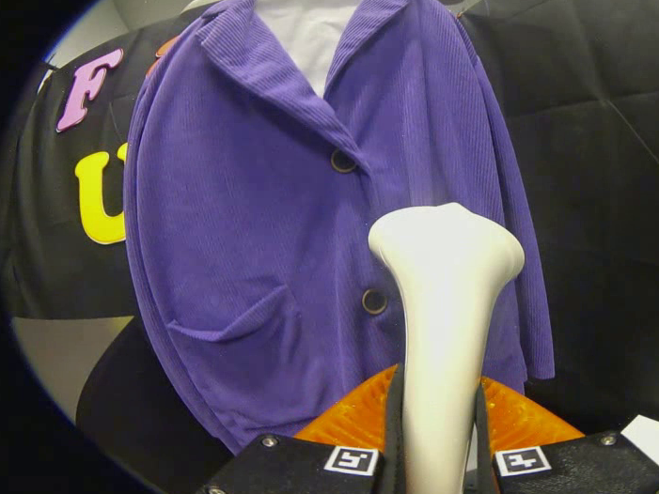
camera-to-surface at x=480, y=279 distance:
4.9 in
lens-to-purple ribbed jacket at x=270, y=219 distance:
9.6 in
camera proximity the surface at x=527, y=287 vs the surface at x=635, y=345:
the surface at x=527, y=287
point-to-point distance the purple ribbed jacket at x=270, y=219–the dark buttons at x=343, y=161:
3.0 in
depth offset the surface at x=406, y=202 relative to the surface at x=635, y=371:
-4.9 in
